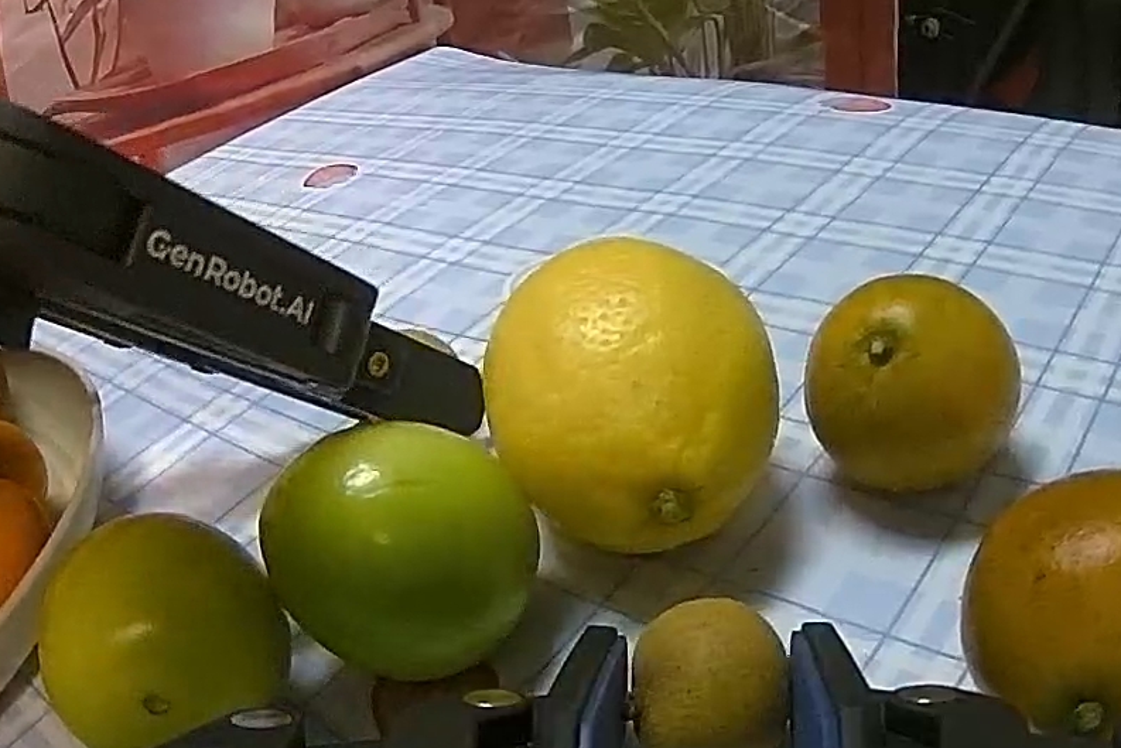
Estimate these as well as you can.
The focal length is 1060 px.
the green fruit at [397, 539] aperture needed	4.6 cm.
estimated width of the lemon at [625, 372]	5.2 cm.
the green fruit at [397, 539] observed depth	16.1 cm.
